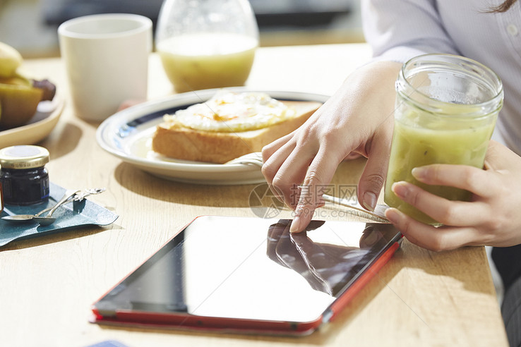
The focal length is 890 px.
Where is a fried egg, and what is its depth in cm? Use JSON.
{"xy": [234, 112], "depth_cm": 74.2}
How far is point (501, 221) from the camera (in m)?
0.557
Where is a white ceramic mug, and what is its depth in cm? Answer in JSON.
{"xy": [105, 61], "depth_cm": 83.0}
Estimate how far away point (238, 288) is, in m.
0.539
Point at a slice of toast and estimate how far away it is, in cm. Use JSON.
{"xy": [225, 140], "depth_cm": 71.1}
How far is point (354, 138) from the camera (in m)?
0.617
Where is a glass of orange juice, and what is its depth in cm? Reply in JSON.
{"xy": [440, 121], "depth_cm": 55.2}
